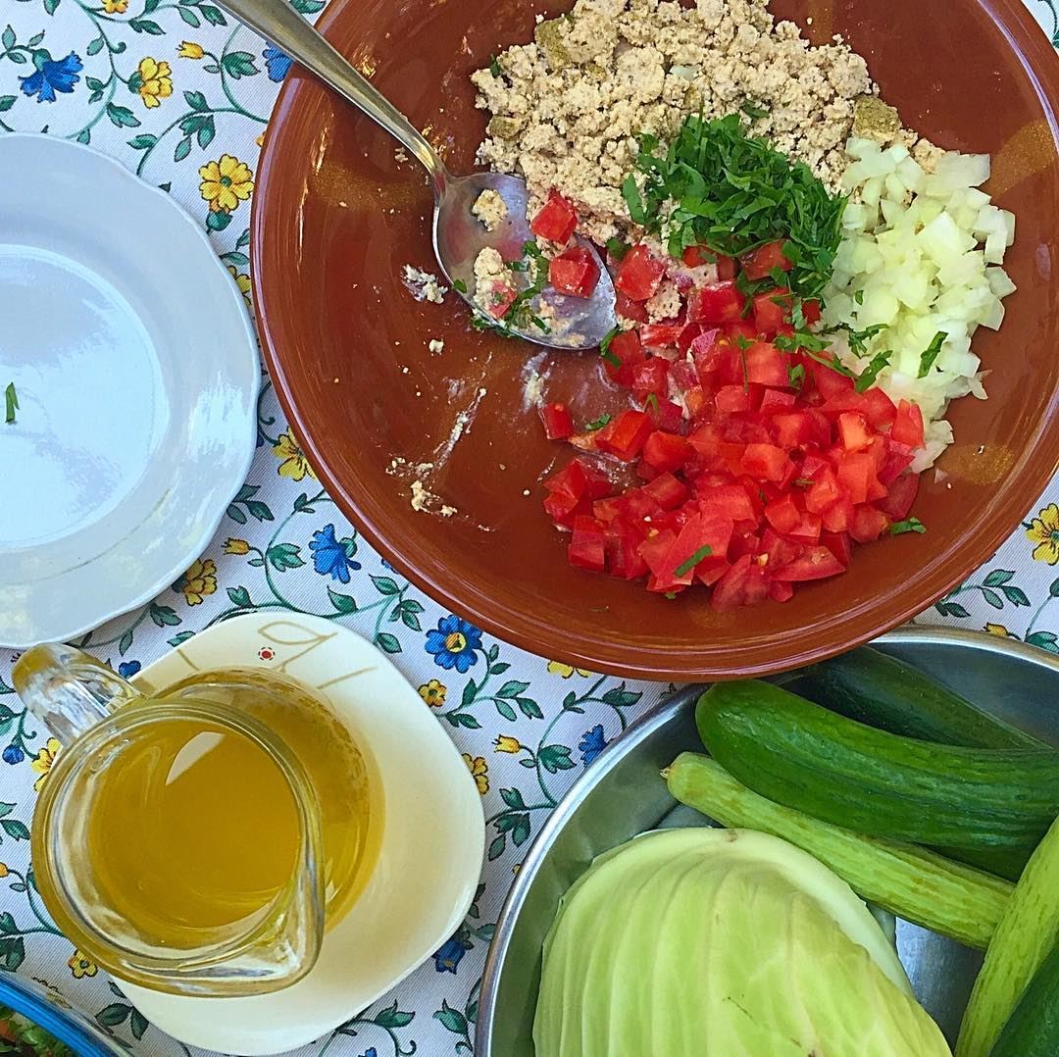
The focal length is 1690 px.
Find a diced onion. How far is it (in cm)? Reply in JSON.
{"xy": [919, 273], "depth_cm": 52.7}
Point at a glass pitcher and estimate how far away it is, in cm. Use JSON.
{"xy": [194, 824], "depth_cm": 51.5}
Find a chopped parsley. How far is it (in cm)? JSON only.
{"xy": [736, 200], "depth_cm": 52.2}
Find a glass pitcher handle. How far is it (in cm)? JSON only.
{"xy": [69, 689], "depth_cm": 50.1}
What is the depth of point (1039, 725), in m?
0.561
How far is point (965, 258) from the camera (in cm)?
52.3
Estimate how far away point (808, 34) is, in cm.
53.8
